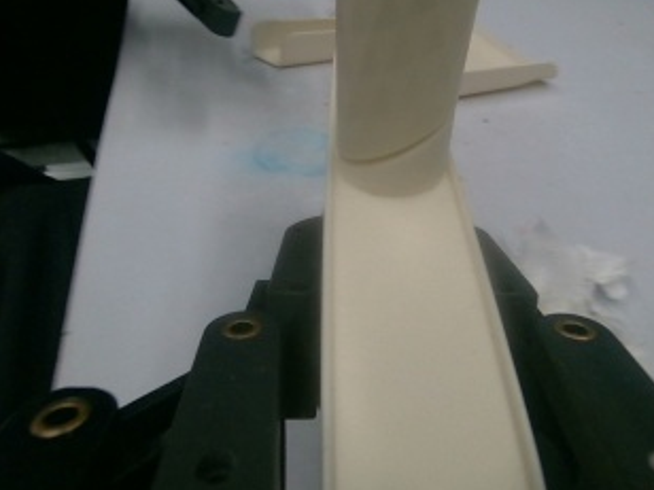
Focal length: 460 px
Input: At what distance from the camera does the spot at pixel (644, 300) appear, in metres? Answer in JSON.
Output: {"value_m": 0.184}
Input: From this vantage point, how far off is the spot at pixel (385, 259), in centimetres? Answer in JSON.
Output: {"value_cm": 8.6}
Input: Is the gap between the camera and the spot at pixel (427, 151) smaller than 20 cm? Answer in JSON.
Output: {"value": true}
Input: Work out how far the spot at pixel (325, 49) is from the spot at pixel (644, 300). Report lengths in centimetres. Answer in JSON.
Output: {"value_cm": 24.5}
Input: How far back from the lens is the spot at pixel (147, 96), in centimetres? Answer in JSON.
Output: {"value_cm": 29.2}
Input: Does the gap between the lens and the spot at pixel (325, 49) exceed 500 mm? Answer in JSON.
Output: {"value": false}
